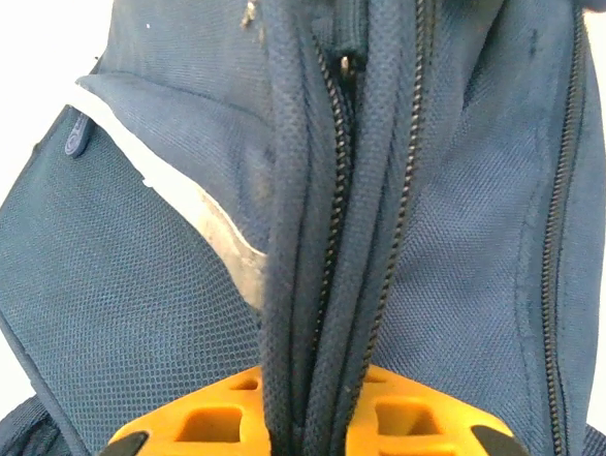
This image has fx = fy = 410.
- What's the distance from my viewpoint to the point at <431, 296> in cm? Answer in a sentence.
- The distance from the camera to the point at <431, 296> comes out to 13.3 centimetres.
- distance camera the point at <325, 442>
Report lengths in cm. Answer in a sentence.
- The range from the camera to the point at <325, 442> is 7.0 centimetres.
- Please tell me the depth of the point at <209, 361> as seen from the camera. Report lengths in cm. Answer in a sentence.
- Measured from the camera, the point at <209, 361> is 11.9 centimetres away.
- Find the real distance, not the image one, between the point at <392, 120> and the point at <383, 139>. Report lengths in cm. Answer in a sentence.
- The Euclidean distance from the point at <392, 120> to the point at <383, 139> measures 0.3 centimetres.
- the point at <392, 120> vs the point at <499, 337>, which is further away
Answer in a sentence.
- Of the point at <392, 120> and the point at <499, 337>, the camera is farther from the point at <499, 337>.
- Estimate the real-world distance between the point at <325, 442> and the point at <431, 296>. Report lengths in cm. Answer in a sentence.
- As the crow flies, the point at <325, 442> to the point at <431, 296> is 7.5 centimetres.
